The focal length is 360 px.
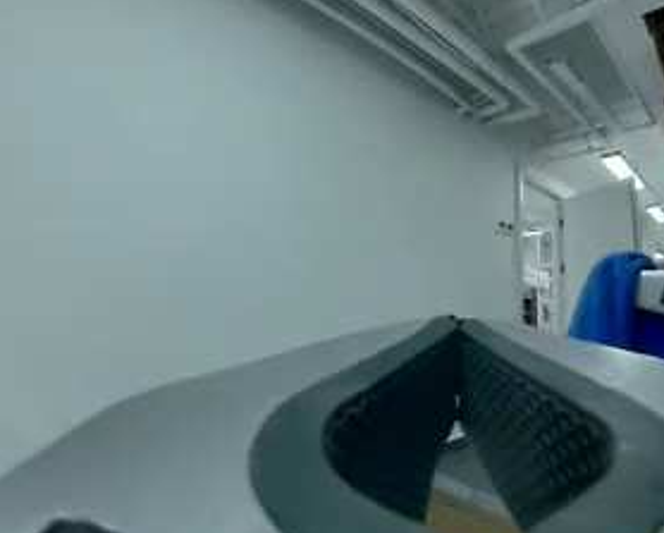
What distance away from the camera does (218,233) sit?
4.834 ft

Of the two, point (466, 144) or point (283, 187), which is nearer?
point (283, 187)

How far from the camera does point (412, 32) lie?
1537 mm

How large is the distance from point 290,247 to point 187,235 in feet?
1.384

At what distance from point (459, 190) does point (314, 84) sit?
1.157 m

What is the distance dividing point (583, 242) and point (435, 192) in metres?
1.827

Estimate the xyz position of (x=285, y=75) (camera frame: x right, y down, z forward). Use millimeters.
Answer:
(-260, -859, 1572)

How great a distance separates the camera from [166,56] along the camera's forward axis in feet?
4.292

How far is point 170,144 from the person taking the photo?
4.468ft

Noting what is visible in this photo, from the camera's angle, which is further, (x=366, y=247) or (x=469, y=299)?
(x=469, y=299)

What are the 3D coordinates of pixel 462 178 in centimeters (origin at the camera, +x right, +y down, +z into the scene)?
(84.0, -55.8, 223.0)

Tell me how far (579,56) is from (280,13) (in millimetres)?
1982

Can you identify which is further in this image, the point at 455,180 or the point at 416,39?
the point at 455,180

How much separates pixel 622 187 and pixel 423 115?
196.8 centimetres

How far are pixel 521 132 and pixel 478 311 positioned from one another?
5.479 feet

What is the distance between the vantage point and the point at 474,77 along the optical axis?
71.04 inches

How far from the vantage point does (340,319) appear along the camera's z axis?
176.1 cm

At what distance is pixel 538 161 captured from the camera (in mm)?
2832

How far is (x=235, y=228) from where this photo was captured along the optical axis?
150.9 cm

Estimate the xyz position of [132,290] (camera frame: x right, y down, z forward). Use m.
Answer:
(-0.698, 0.111, 1.331)

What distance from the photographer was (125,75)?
1246 mm
